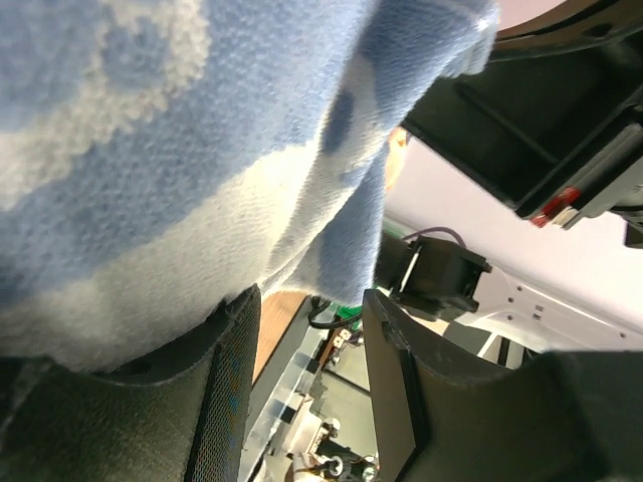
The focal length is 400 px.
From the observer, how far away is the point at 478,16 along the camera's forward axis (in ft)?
0.353

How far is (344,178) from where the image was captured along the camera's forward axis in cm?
13.3

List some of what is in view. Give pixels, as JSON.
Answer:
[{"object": "towel", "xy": [151, 151]}]

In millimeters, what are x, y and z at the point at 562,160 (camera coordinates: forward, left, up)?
(153, -94, 32)

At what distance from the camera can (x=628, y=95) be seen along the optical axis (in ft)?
0.454

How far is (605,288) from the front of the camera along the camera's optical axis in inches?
23.49

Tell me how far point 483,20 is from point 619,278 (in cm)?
62.1

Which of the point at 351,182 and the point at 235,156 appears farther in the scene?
the point at 351,182

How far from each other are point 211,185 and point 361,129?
0.054 metres

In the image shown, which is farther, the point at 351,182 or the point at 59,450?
the point at 351,182

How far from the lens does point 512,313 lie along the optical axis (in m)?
0.413

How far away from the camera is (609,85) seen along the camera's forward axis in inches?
5.58

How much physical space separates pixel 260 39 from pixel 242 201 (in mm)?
40

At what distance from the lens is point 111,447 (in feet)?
0.147

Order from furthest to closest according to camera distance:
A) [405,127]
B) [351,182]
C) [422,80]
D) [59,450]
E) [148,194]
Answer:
[405,127] → [351,182] → [422,80] → [148,194] → [59,450]

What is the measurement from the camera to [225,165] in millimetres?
90

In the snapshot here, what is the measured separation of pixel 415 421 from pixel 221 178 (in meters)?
0.065

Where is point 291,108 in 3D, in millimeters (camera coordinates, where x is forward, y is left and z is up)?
(101, 8, 34)
